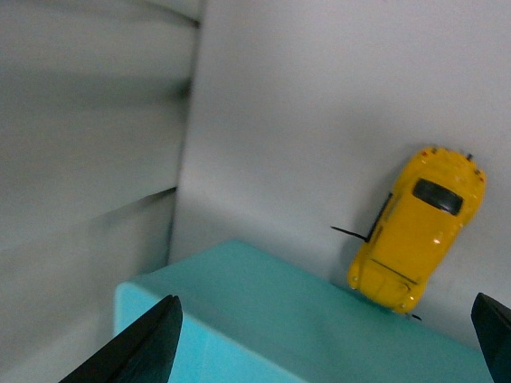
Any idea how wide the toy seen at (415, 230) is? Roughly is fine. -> ~40 mm.
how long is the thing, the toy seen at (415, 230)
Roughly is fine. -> ~98 mm.
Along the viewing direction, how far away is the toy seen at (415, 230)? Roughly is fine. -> ~189 mm.
